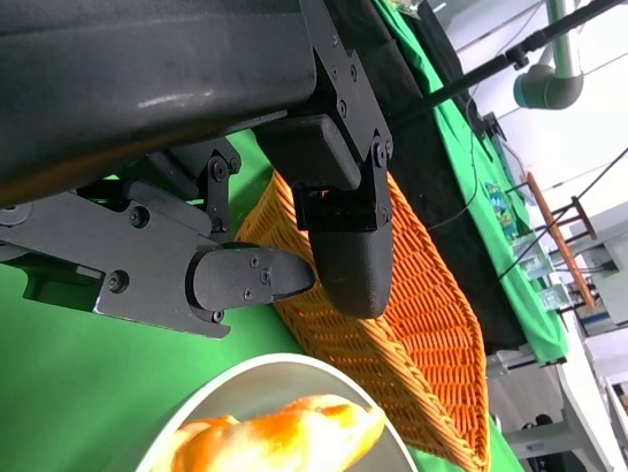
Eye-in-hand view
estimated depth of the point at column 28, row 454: 18.6 cm.
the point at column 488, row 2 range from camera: 146.2 cm.
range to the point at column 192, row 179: 14.1 cm.
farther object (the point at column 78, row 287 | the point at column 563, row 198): The point at column 563, row 198.
